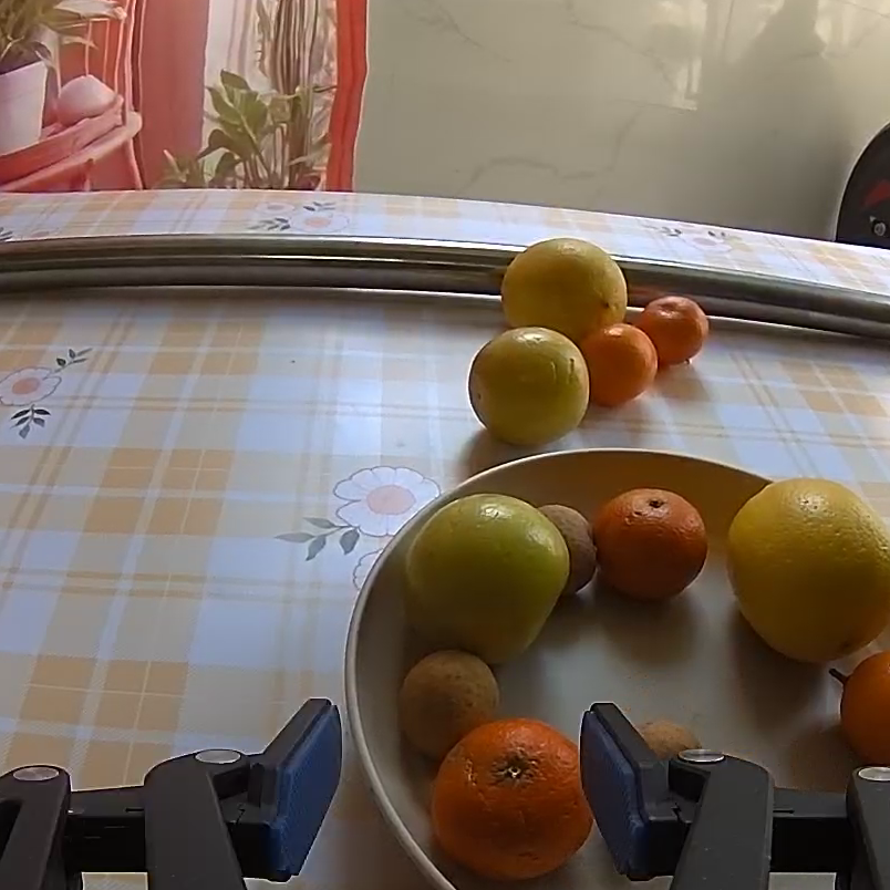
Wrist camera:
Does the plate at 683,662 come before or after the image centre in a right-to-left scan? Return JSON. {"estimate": "before"}
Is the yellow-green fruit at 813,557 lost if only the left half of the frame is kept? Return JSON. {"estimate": "yes"}
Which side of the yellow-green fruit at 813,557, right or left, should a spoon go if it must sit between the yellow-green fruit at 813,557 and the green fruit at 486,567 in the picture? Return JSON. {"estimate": "left"}
